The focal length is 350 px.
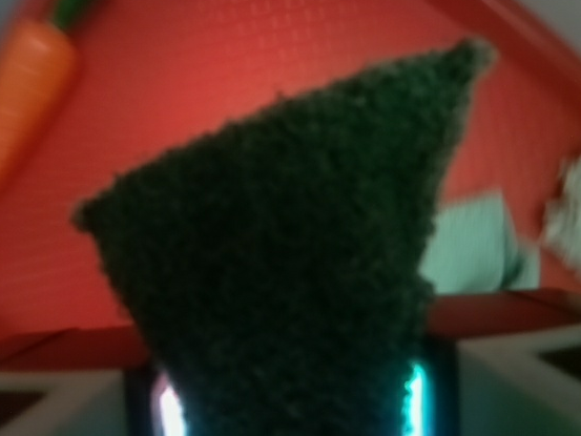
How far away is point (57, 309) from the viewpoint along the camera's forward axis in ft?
0.590

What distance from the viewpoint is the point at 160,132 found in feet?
0.556

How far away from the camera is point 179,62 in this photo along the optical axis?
16.6cm

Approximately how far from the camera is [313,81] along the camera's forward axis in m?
0.167

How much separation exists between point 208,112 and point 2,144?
0.348ft

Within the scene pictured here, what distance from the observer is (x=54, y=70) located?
0.529 feet

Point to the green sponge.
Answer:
[286,284]

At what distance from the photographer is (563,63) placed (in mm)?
161

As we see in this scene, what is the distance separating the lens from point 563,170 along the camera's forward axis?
0.572 ft

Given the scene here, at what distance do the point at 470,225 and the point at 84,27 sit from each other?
21.8 cm

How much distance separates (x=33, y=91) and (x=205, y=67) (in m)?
0.085

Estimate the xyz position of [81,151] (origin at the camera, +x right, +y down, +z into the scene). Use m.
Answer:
(-0.106, -0.034, 0.171)

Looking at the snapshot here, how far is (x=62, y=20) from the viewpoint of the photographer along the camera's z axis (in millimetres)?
161

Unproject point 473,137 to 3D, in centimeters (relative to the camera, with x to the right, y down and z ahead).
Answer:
(9.2, -4.1, 17.2)

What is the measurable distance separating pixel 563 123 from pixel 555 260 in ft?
0.238
